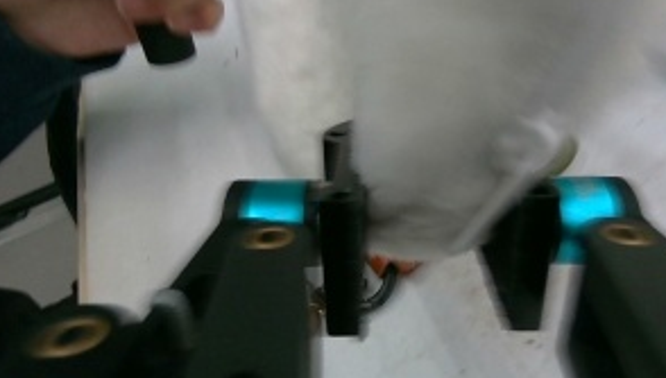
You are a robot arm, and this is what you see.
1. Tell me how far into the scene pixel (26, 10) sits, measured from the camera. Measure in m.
Its depth is about 0.25 metres.
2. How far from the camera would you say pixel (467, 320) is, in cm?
Around 17 centimetres.
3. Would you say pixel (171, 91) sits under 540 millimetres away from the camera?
yes
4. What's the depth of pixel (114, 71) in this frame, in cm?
Estimated at 40 centimetres.
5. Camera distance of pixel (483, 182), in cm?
Looks like 9 centimetres.
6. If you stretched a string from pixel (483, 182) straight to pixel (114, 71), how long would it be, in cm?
About 37 centimetres, straight-line.
